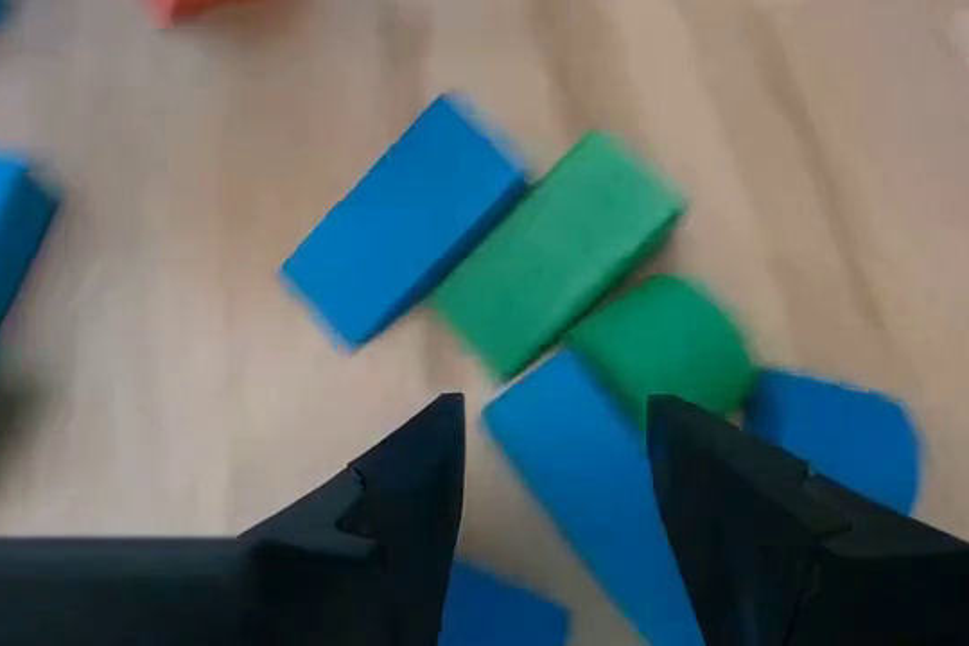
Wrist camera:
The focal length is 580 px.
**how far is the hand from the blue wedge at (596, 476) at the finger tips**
1.8 cm

